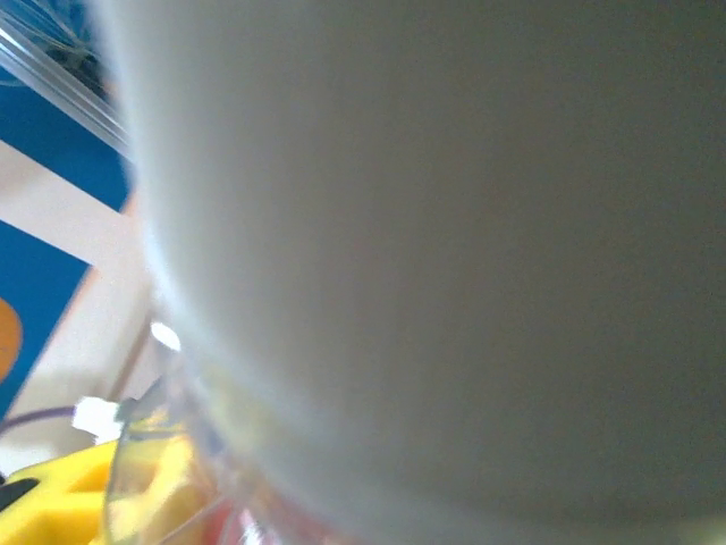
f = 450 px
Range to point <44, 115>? About 28.2 inches.
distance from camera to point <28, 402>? About 28.3 inches.
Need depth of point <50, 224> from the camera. About 28.8 inches.
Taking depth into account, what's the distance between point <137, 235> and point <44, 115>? About 9.7 inches.
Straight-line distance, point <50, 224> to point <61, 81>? About 9.1 inches.
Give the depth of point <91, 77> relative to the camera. About 28.0 inches.
